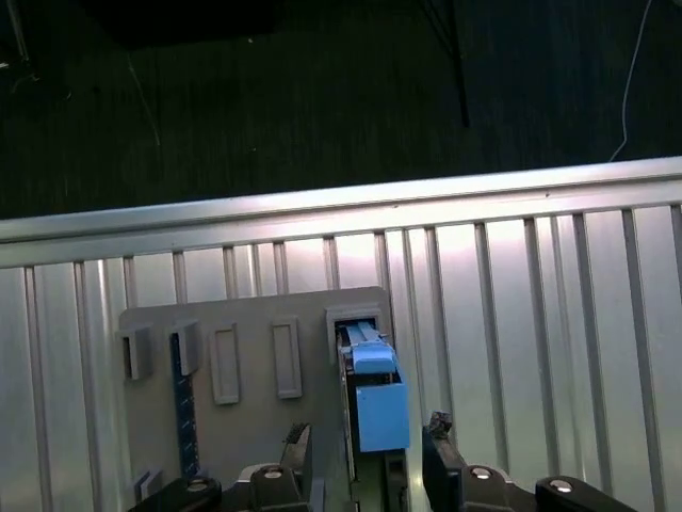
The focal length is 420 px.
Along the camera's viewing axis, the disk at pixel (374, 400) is 17.0 centimeters out.
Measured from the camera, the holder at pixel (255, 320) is 31.9 centimeters away.
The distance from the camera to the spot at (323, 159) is 112.4 centimeters.
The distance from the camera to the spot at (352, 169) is 112.4 centimeters.
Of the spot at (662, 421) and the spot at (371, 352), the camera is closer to the spot at (371, 352).
